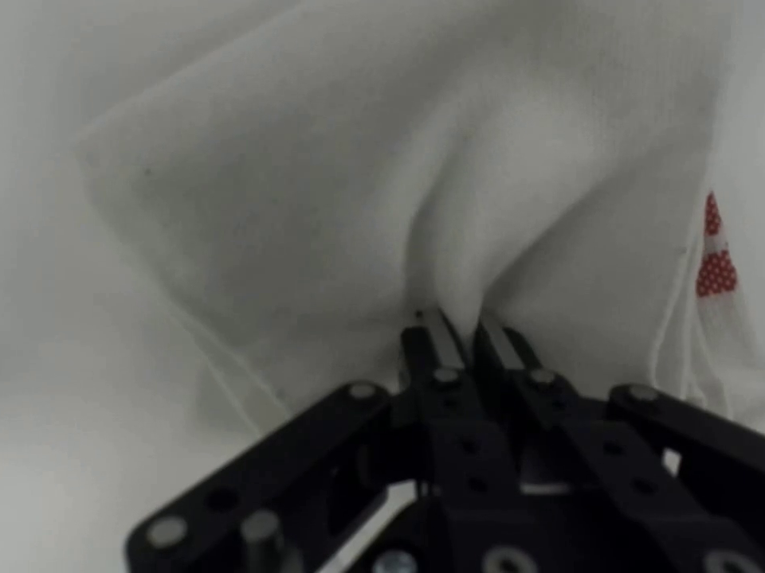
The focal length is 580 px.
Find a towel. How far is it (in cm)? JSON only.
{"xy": [406, 156], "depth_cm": 15.8}
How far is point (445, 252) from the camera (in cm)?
16.1
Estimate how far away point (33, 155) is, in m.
0.167
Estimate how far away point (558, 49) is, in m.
0.148
